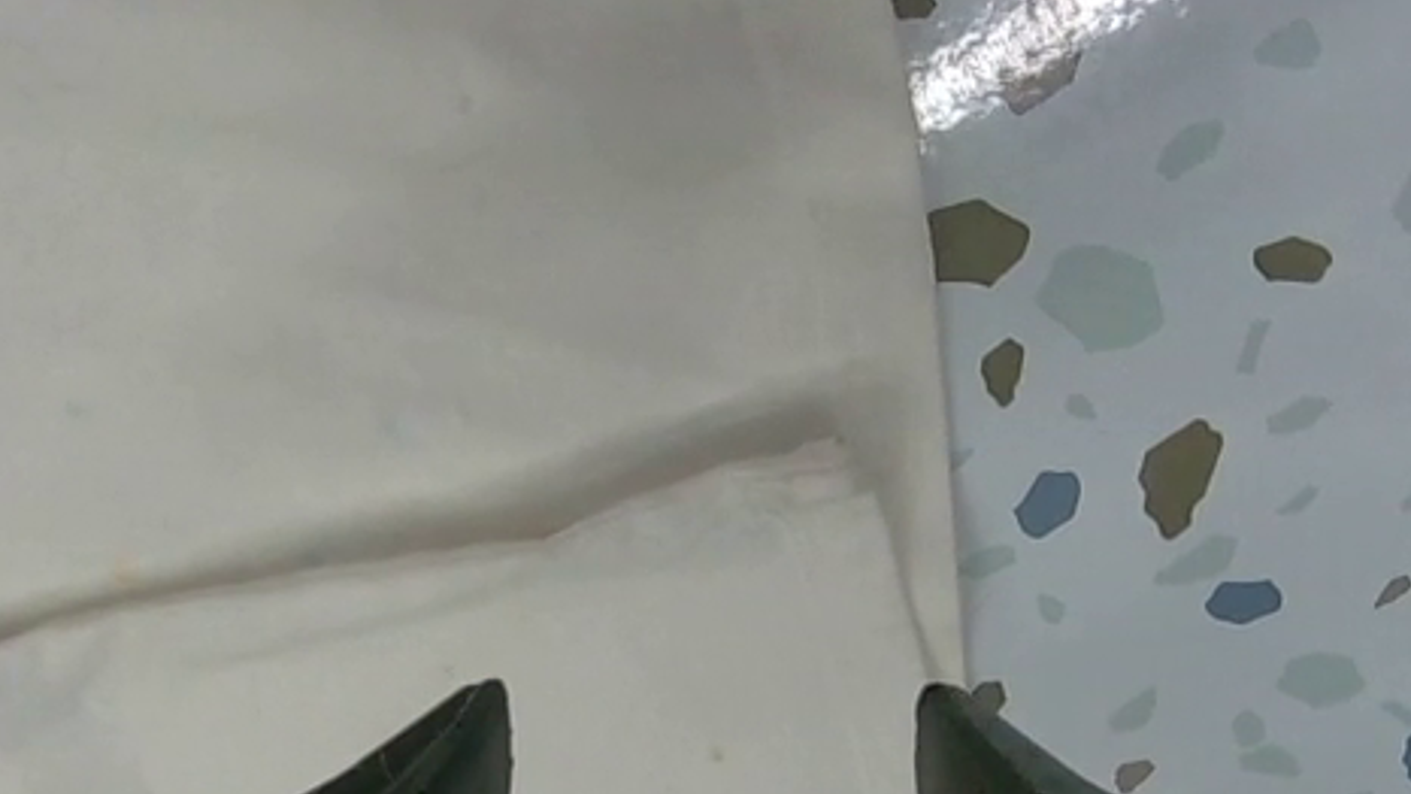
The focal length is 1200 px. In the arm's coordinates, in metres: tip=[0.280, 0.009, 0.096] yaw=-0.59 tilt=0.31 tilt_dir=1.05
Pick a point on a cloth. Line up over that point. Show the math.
Cloth: at (328, 277)
Going straight down, the gripper lands at: (724, 407)
Offset right in the picture ≈ -0.070 m
Offset up in the picture ≈ 0.026 m
Picture right, in the arm's axes = (cos(yaw), sin(yaw)) = (cos(-0.59), sin(-0.59)) = (0.831, -0.556)
Picture up, in the arm's axes = (-sin(yaw), cos(yaw)) = (0.556, 0.831)
Move = offset right · picture right + offset up · picture up = -0.070 · (0.831, -0.556) + 0.026 · (0.556, 0.831) = (-0.044, 0.061) m
Target = tip + move = (0.280, 0.009) + (-0.044, 0.061) = (0.236, 0.070) m
Length of the move = √((-0.044)² + 0.061²) = 0.075 m
Lined up before moving (within 0.02 m)? 0.075 ≥ 0.02, so no
